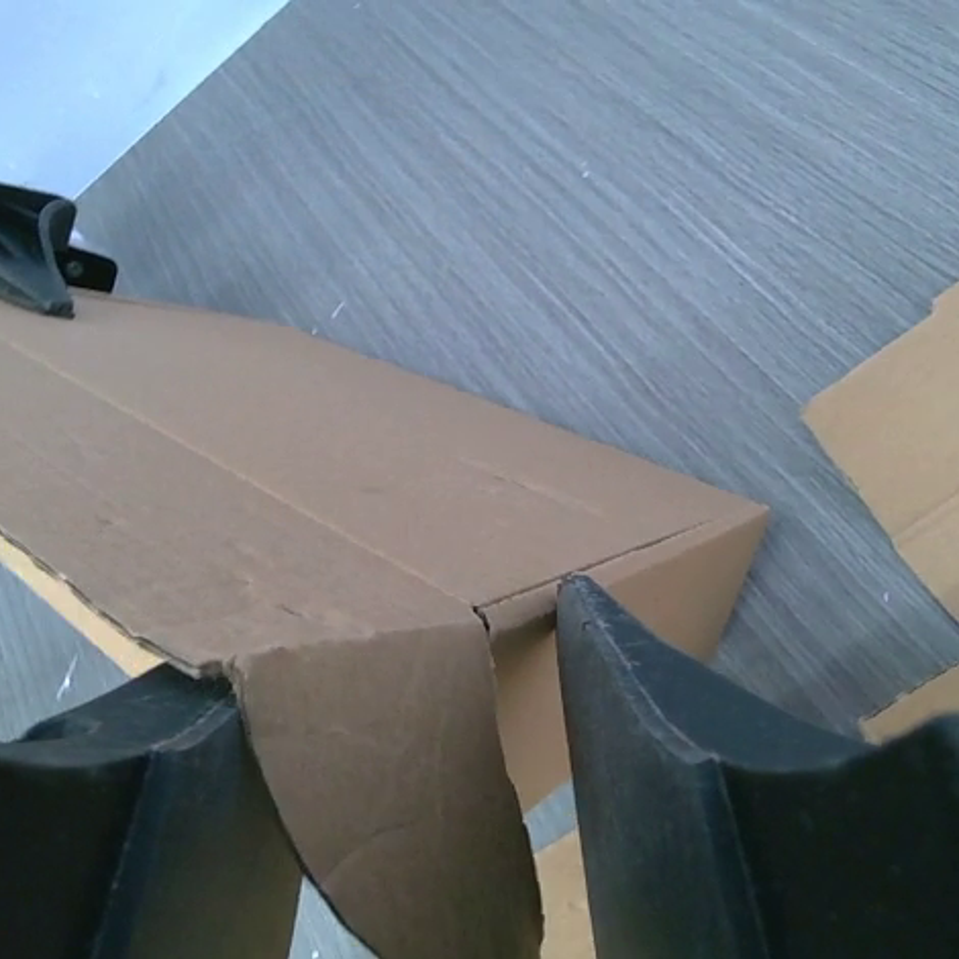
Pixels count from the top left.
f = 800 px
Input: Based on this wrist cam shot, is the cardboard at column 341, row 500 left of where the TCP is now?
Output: Yes.
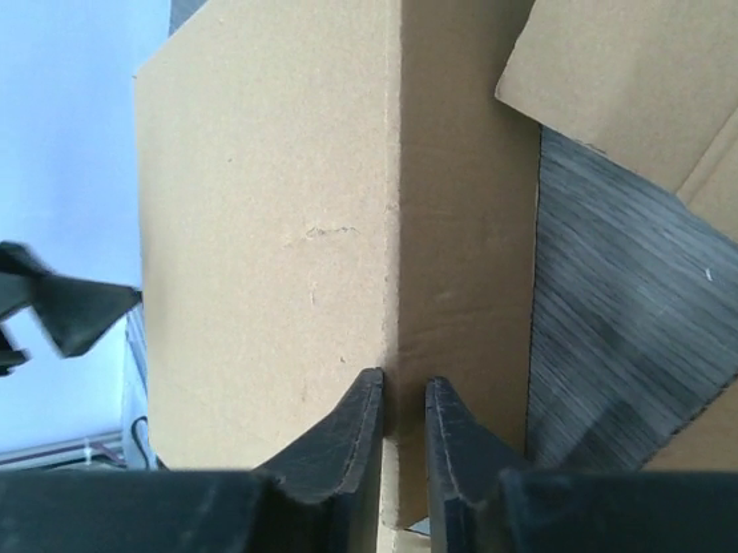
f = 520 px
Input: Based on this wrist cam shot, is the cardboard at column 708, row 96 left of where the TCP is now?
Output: No.
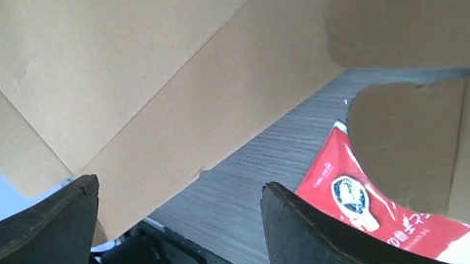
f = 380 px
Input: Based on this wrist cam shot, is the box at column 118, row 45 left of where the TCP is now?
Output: Yes.
